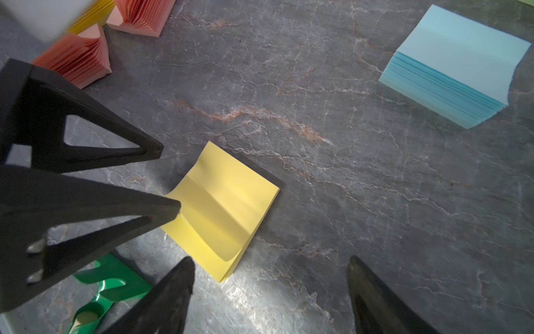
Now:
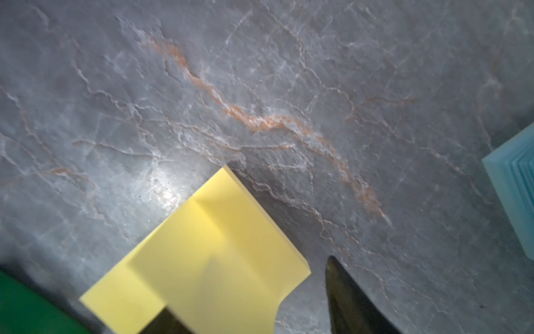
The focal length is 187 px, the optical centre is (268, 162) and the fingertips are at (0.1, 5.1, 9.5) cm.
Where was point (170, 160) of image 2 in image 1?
[185, 154]
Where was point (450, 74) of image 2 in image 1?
[329, 48]
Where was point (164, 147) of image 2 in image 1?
[181, 148]
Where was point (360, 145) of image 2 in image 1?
[290, 105]
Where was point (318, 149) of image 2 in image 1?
[265, 117]
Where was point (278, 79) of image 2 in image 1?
[233, 92]
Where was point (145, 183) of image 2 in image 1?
[174, 171]
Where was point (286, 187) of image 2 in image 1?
[252, 145]
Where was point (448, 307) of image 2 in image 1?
[417, 194]
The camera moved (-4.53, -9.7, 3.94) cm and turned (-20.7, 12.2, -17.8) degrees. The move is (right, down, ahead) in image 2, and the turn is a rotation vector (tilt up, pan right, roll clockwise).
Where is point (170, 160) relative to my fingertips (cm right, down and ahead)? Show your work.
Match in image 1: (185, 154)
Lens distortion: small
With the camera's turn undone = (185, 154) rotated by (20.7, -12.2, 17.8) degrees = (138, 36)
Shift in y = 36 - 160 = -124 px
Pixels from centre = 36 - 162 = -126 px
Depth = (focal length * move down - pixels from centre * move ahead) / shift = (187 * (-9.7) - (-126) * 3.94) / (-124) = (-1813.9 - (-496.44)) / (-124) = -1317.46 / (-124) = 10.6 cm
Right of the camera = (x - centre x) * depth / focal length = (170 - 268) * 10.6 / 187 = -5.6 cm
Down from the camera = (y - centre y) * depth / focal length = (160 - 162) * 10.6 / 187 = -0.1 cm
From the fingertips = (right, down, depth) - fingertips = (-5.6, -0.1, 10.6) - (0.1, 5.1, 9.5) = (-5.7, -5.2, 1.1) cm
Between the fingers? no
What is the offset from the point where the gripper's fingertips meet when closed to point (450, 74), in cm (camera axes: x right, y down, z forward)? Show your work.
Match in image 1: (329, 48)
Lens distortion: small, but non-square pixels can throw off triangulation
Estimated depth: about 11.2 cm
Right of the camera: about 10.9 cm
Down from the camera: about -4.9 cm
From the fingertips = (right, down, depth) - fingertips = (10.9, -4.9, 11.2) - (0.1, 5.1, 9.5) = (10.8, -10.0, 1.7) cm
Between the fingers? no
